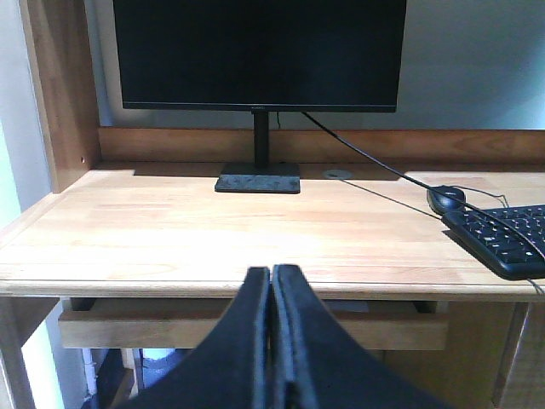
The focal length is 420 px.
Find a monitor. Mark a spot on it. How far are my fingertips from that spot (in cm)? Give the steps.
Where the fingertips would meet: pixel (274, 294), depth ~ 12.0 cm
Monitor: pixel (259, 51), depth ~ 82.9 cm
Forward = object depth - fingertip depth = 82.9 - 12.0 = 70.9 cm
Right of the fingertips ~ -3.0 cm
Down from the fingertips ~ -30.0 cm
Total distance = sqrt(forward**2 + right**2 + down**2) = sqrt(70.9**2 + (-3.0)**2 + (-30.0)**2) = 77.0 cm
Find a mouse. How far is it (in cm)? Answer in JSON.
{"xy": [447, 198], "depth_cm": 76.3}
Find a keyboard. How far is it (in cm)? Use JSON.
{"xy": [502, 239], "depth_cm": 61.7}
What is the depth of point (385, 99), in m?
0.853
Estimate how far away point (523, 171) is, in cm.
100.6
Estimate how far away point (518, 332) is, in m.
0.611
